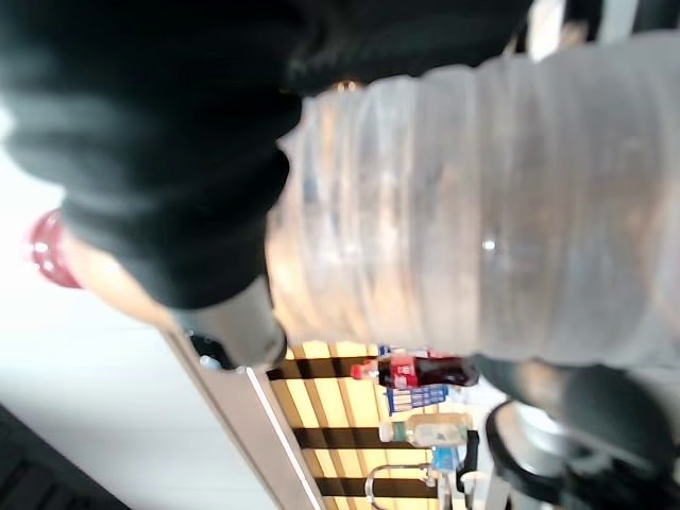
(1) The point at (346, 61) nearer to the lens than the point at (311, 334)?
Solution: yes
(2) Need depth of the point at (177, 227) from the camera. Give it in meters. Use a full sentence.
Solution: From where the picture was taken, the point at (177, 227) is about 0.064 meters away.
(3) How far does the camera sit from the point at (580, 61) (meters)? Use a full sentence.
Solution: The point at (580, 61) is at a depth of 0.093 meters.
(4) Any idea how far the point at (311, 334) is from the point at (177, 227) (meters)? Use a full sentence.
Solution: The direct distance between the point at (311, 334) and the point at (177, 227) works out to 0.086 meters.
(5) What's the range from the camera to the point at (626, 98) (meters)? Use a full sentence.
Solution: The z-distance from the camera to the point at (626, 98) is 0.085 meters.
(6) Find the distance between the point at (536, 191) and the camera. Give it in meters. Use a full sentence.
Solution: From the viewpoint of this photo, the point at (536, 191) is 0.092 meters away.
